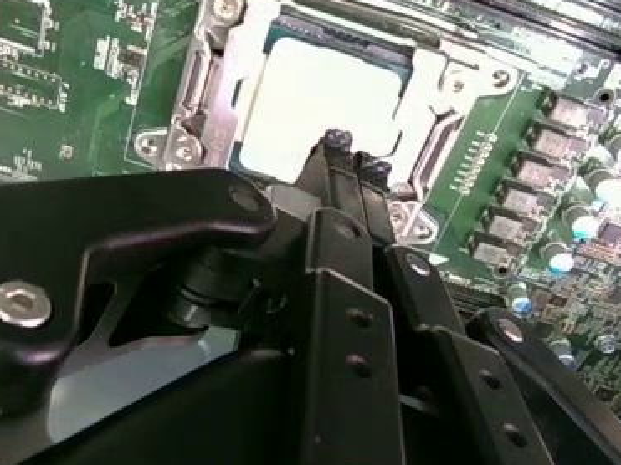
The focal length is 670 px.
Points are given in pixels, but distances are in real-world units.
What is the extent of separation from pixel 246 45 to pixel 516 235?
0.106 m

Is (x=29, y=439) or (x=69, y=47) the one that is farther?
(x=69, y=47)

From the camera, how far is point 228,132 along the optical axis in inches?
7.85

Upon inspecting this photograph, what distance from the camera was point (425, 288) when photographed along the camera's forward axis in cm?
11.8

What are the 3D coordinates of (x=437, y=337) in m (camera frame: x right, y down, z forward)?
(0.019, 0.016, 0.100)

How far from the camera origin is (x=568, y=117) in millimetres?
195

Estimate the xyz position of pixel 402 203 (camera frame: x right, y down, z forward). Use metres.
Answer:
(0.029, -0.009, 0.213)

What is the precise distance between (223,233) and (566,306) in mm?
173

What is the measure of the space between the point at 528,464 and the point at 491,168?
0.144 meters

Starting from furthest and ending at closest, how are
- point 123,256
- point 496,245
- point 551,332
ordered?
point 551,332 > point 496,245 > point 123,256

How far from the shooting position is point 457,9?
18.5 cm

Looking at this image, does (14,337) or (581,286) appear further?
(581,286)

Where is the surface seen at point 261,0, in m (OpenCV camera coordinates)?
(-0.013, -0.063, 0.180)

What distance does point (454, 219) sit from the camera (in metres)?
0.221

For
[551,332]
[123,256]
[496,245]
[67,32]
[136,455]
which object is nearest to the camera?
[136,455]

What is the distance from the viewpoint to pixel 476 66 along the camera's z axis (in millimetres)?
193

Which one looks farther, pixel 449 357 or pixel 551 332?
pixel 551 332

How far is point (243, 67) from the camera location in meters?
0.188

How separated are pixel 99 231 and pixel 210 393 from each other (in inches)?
1.05

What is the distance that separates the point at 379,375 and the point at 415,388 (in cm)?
1.9

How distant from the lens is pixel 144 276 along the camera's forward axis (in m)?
0.105

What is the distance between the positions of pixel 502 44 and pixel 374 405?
0.471 feet

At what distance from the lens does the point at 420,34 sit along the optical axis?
18.8cm
